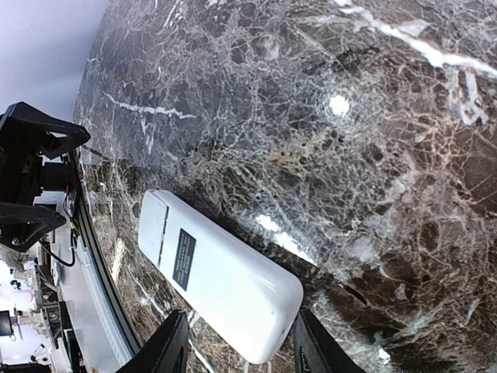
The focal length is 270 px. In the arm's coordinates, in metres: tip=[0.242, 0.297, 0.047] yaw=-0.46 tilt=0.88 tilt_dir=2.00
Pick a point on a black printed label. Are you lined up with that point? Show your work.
Black printed label: at (187, 242)
Where the gripper would land if lowered straight down: (272, 308)
Offset right in the image ≈ -0.063 m
Offset up in the image ≈ 0.023 m
Image right, in the arm's axes = (cos(yaw), sin(yaw)) = (cos(-0.46), sin(-0.46)) = (0.896, -0.444)
Image up, in the arm's axes = (-sin(yaw), cos(yaw)) = (0.444, 0.896)
Move = offset right × image right + offset up × image up = -0.063 × (0.896, -0.444) + 0.023 × (0.444, 0.896) = (-0.046, 0.049) m
Target = tip + move = (0.242, 0.297) + (-0.046, 0.049) = (0.196, 0.346) m
Distance to move = √((-0.046)² + 0.049²) = 0.067 m
Lined up (within 0.02 m)? 0.067 ≥ 0.02, so no
